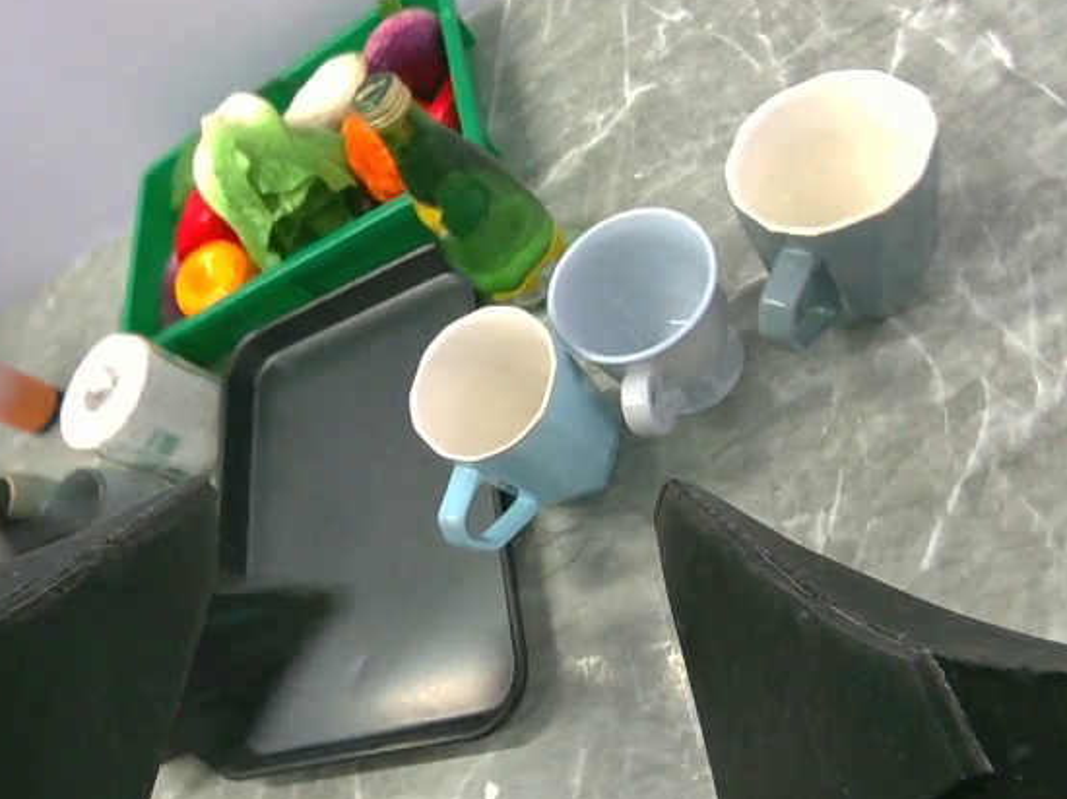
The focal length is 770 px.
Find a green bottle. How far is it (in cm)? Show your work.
Pixel: (497, 233)
Opposite edges: (424, 222), (487, 153)
Size in the image = sqrt((487 - 424)^2 + (222 - 153)^2) = 93 px
Actual size: about 5.3 cm
Distance from the camera = focal length * actual size / size in the image = 770 * 5.3 / 93 = 43.9 cm
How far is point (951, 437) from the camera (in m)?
0.358
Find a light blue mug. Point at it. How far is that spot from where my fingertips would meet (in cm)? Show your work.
Where the fingertips would meet: pixel (435, 498), depth: about 14.9 cm
Light blue mug: pixel (507, 406), depth: about 40.7 cm
Ahead = object depth - fingertip depth = 40.7 - 14.9 = 25.8 cm
Right of the fingertips: about 2.9 cm
Down from the fingertips: about -1.7 cm
Distance = sqrt(ahead^2 + right^2 + down^2) = sqrt(25.8^2 + 2.9^2 + (-1.7)^2) = 26.0 cm
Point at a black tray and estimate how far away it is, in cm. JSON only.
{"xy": [328, 476], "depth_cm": 56.0}
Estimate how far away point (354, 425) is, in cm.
56.7
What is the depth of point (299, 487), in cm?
57.0
